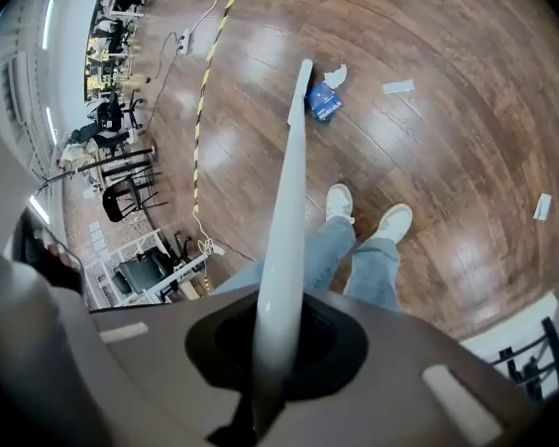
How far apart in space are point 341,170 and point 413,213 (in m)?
0.309

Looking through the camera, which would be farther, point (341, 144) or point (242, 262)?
point (242, 262)

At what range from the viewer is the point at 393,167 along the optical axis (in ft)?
1.303

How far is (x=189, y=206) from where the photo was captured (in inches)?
53.81

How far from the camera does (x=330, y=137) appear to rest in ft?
1.530

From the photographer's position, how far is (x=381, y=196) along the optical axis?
1.524 ft

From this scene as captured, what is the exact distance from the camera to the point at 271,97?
1.641 ft

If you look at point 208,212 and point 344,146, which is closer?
point 344,146

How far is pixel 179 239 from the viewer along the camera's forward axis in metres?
2.099

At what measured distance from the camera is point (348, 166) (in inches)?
18.94

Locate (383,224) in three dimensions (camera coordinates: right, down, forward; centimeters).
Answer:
(36.0, 0.9, 45.8)

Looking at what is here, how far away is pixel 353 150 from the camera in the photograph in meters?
0.447

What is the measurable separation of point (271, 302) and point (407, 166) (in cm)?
55.8

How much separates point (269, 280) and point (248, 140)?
738 mm

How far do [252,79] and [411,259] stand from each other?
3.418 feet

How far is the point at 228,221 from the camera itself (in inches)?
41.84

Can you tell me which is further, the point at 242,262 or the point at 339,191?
the point at 242,262

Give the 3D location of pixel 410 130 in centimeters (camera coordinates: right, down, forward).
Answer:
(40.7, -27.9, 31.5)

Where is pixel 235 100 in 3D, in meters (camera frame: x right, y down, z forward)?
(-0.226, -0.608, 0.590)

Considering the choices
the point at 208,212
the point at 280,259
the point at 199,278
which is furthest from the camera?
the point at 199,278

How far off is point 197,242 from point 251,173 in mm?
1316

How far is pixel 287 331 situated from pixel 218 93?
1002 millimetres

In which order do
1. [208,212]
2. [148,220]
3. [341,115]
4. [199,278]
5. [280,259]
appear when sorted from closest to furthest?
[280,259] < [341,115] < [208,212] < [199,278] < [148,220]
